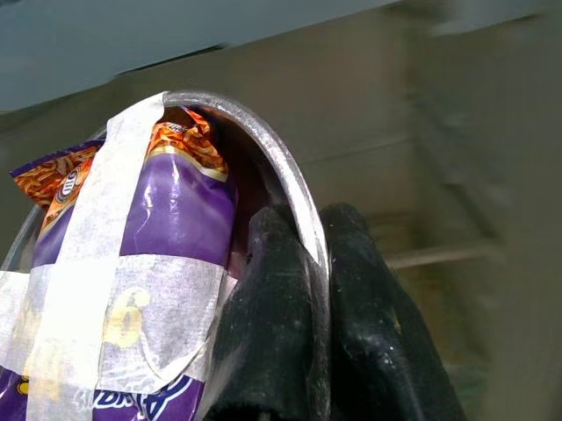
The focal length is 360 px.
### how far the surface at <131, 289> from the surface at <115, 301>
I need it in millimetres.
It comes to 6 mm.

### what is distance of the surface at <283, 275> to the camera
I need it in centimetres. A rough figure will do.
The surface at <283, 275> sits about 6 cm away.

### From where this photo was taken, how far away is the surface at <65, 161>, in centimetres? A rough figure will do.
Approximately 14 cm.

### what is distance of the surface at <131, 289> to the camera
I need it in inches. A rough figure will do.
Looks like 4 in.

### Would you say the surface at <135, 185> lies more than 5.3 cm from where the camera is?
yes

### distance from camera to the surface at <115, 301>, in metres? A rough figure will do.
Its depth is about 0.10 m.

